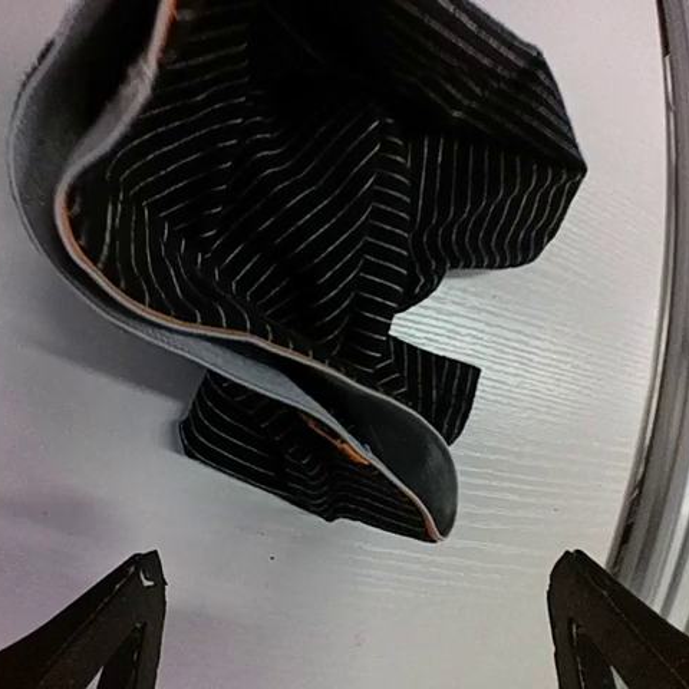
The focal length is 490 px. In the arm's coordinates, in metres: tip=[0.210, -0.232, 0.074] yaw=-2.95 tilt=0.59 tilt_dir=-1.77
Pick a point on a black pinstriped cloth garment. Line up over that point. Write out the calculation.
Black pinstriped cloth garment: pixel (325, 154)
Spot straight below the gripper: (311, 513)
Offset right in the picture: about -0.002 m
Offset up in the picture: about 0.105 m
Picture right, in the arm's axes = (cos(yaw), sin(yaw)) = (cos(-2.95), sin(-2.95)) = (-0.982, -0.190)
Picture up, in the arm's axes = (-sin(yaw), cos(yaw)) = (0.190, -0.982)
Move = offset right * picture right + offset up * picture up = -0.002 * (-0.982, -0.190) + 0.105 * (0.190, -0.982) = (0.022, -0.103) m
Goal = tip + move = (0.210, -0.232) + (0.022, -0.103) = (0.232, -0.335) m
Distance to move = sqrt(0.022^2 + (-0.103)^2) = 0.105 m
Lined up to begin with (within 0.02 m)? 0.105 >= 0.02, so no
